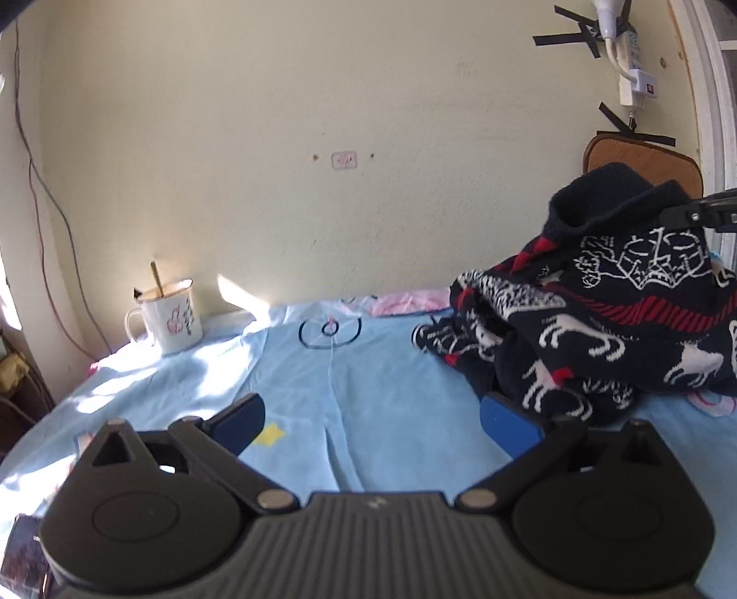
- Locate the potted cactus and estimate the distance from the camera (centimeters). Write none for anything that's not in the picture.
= none
- I want to know how far the light blue cartoon-print sheet at column 377, row 396 is from the camera. Report lengths in centimeters. Roughly is fine. Number only. Write none for anything that's not in the picture.
= 29
- Find a white mug and give the pixel. Write none for anything that's not in the picture.
= column 168, row 318
